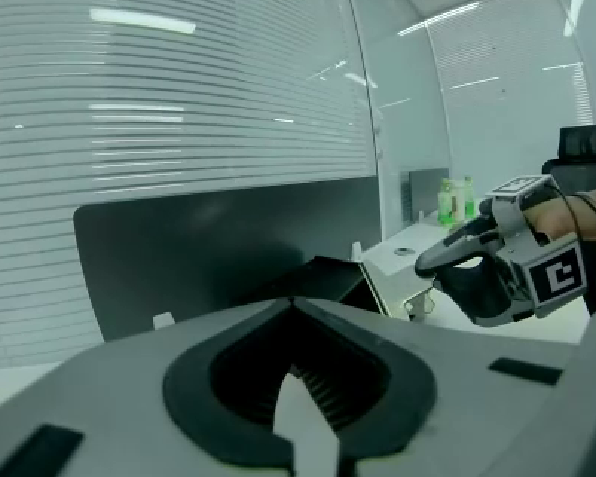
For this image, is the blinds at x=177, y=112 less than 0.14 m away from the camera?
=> No.
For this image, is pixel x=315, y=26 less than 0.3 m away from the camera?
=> No.
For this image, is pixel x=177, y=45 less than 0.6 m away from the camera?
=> Yes.
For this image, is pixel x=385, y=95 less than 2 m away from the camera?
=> Yes.
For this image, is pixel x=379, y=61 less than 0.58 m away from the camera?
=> No.
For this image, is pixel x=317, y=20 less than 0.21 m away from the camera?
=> No.
